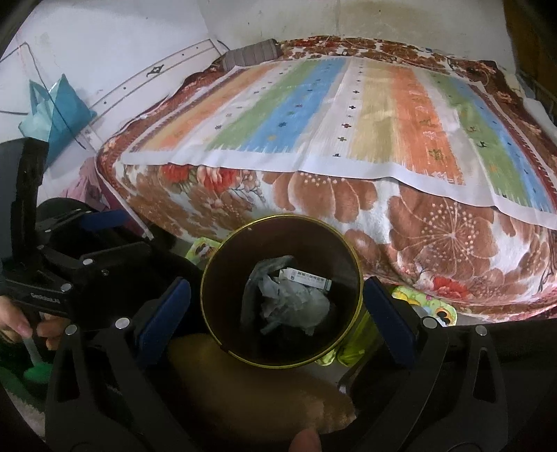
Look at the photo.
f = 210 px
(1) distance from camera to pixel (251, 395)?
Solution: 21.6 centimeters.
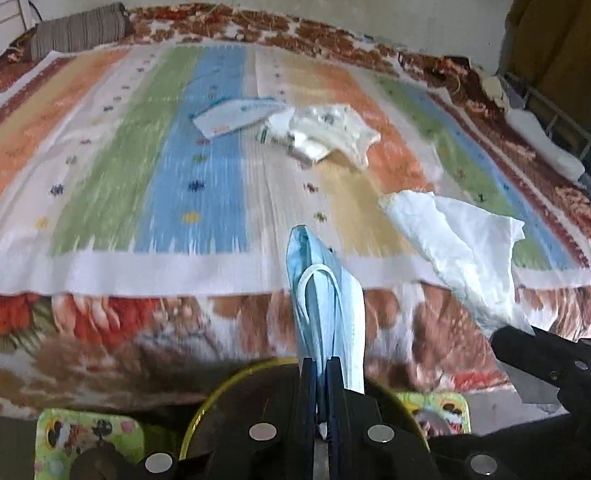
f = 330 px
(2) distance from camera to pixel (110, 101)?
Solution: 51.6 centimeters.
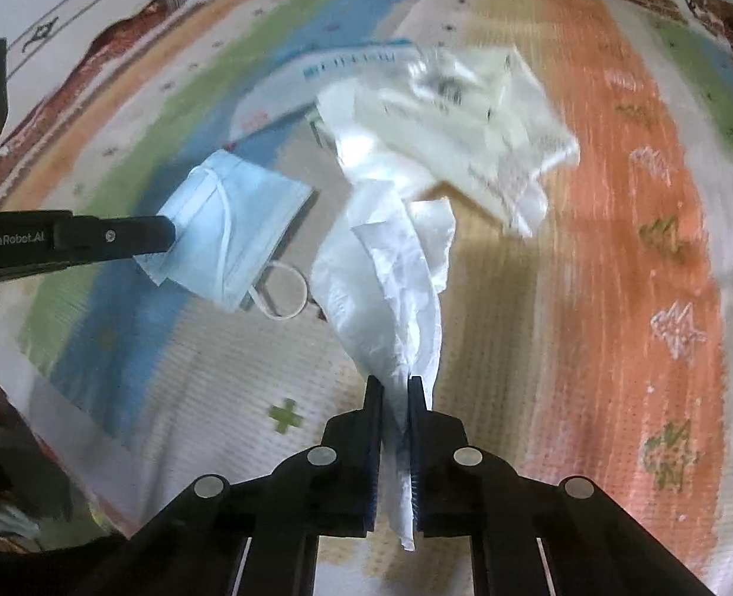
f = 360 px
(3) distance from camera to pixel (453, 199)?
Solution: 20.0 centimeters.
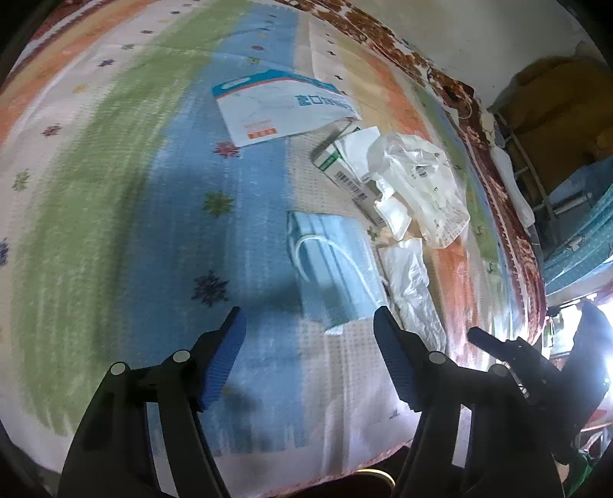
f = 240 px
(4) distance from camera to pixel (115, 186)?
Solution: 11.6 centimeters.
